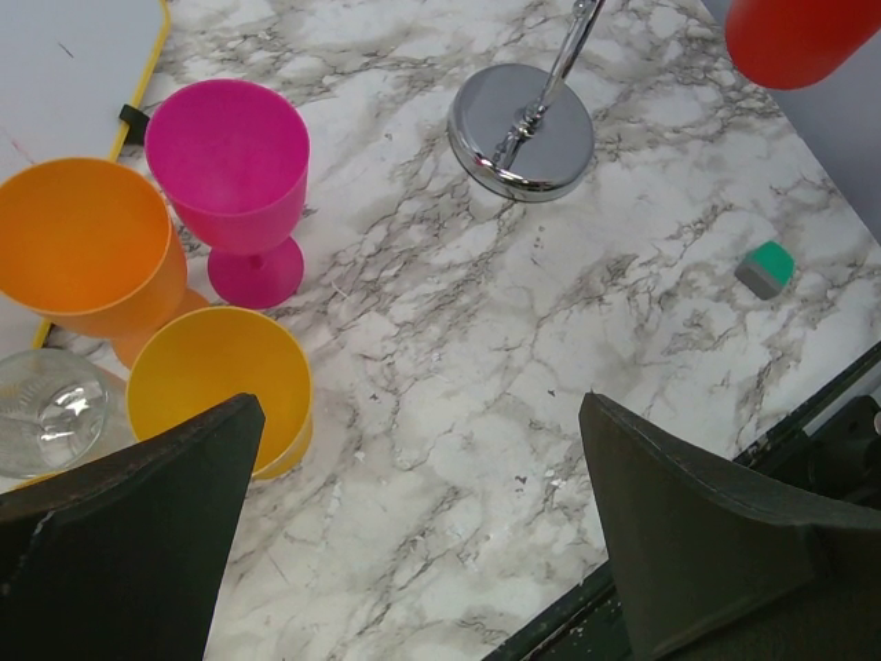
Prompt: Is the straight-line distance from the robot's fingertips to the pink goblet more than 13 centimeters?
a) Yes b) No
Response: a

Prompt: For the gripper to distance itself from the yellow cup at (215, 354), does it need to move left or right?
a) left b) right
Response: b

Prompt: To land on the pink goblet, should the yellow cup move up or down on screen?
a) down b) up
Response: b

Prompt: fingertips past the yellow cup after moving the gripper 13 centimeters forward?
a) Yes b) No
Response: a

